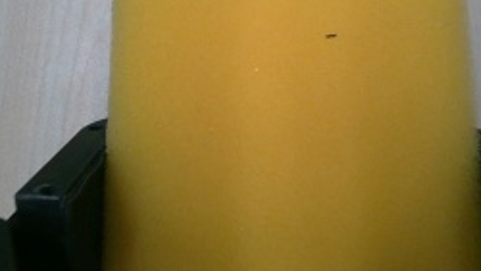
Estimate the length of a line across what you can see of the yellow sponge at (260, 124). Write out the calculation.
Physical size ≈ 6.3 cm
Edge pixels: (108, 124), (472, 124)
Apparent size = 472 - 108 = 364 px
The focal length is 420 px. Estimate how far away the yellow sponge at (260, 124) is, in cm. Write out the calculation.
Distance = focal length * physical size / apparent size = 420 * 6.3 / 364 = 7.3 cm
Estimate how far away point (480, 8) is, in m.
0.143
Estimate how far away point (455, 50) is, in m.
0.068
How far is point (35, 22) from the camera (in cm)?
14.8
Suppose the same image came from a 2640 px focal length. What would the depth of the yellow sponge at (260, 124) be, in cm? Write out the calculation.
Distance = focal length * physical size / apparent size = 2640 * 6.3 / 364 = 45.7 cm
